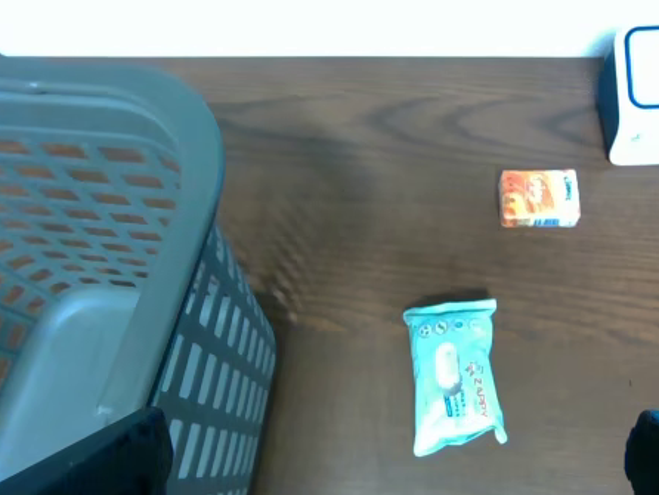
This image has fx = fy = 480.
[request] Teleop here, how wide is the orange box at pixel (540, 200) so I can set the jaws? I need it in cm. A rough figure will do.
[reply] 8 cm.
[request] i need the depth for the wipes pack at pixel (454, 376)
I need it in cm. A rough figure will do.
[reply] 40 cm.
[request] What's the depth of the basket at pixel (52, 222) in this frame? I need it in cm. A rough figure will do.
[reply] 35 cm.
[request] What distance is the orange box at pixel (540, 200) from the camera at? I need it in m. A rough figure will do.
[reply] 0.47 m.
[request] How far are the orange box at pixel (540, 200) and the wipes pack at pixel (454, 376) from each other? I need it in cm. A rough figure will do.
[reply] 20 cm.
